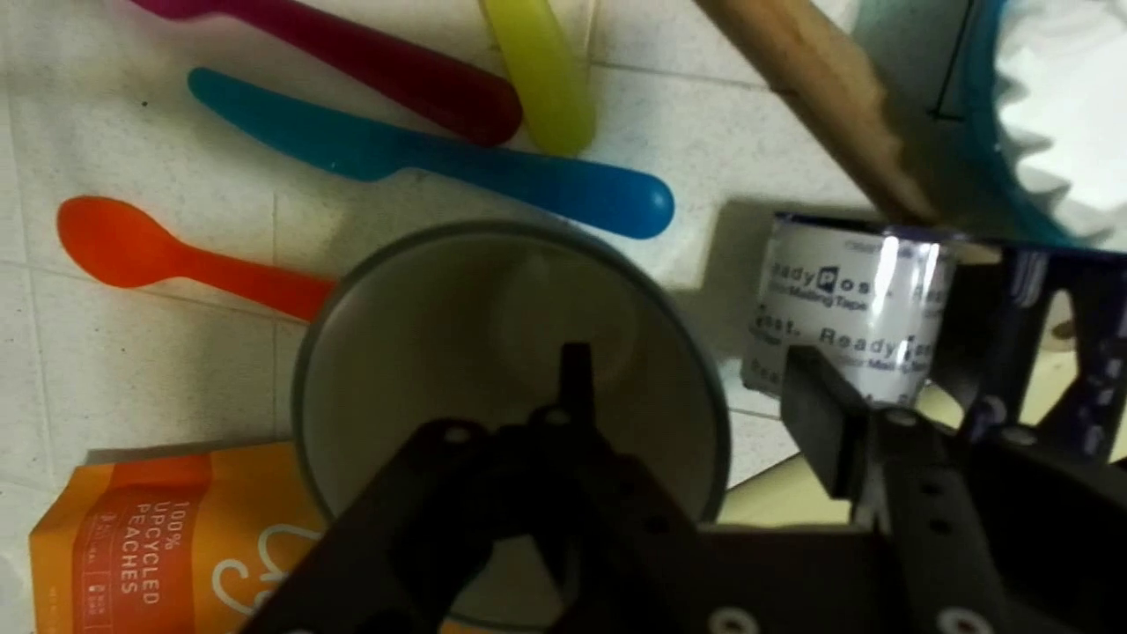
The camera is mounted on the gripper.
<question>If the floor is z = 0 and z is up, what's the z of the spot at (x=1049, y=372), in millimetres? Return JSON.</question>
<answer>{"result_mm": 0}</answer>
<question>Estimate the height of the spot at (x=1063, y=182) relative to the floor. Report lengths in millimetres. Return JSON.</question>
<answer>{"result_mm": 25}</answer>
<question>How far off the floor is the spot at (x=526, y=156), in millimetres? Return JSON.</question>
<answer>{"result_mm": 0}</answer>
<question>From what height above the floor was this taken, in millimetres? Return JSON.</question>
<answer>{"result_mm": 219}</answer>
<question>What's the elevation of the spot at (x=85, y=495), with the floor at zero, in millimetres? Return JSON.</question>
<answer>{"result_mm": 26}</answer>
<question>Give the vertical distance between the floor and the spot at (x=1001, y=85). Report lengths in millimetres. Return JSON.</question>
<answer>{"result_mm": 27}</answer>
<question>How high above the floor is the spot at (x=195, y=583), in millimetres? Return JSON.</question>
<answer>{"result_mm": 40}</answer>
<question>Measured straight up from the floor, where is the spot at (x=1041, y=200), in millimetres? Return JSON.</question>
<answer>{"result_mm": 22}</answer>
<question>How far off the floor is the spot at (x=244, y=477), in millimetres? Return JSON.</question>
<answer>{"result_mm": 16}</answer>
